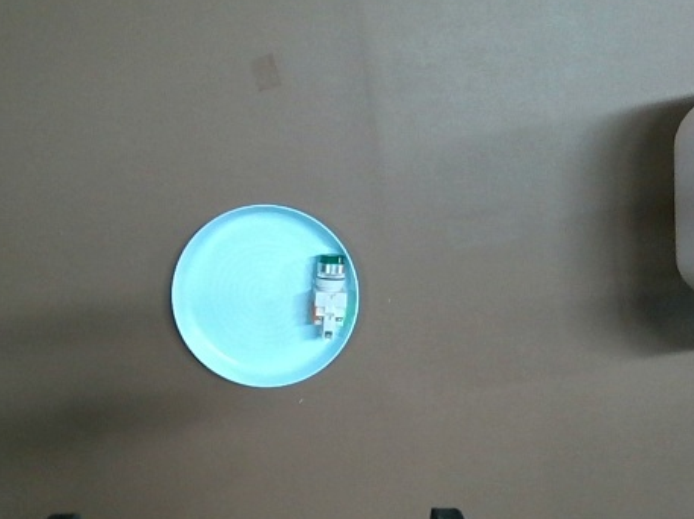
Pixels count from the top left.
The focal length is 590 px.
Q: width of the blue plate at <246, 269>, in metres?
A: approximately 0.185 m
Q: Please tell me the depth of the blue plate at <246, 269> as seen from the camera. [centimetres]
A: approximately 59.2 cm
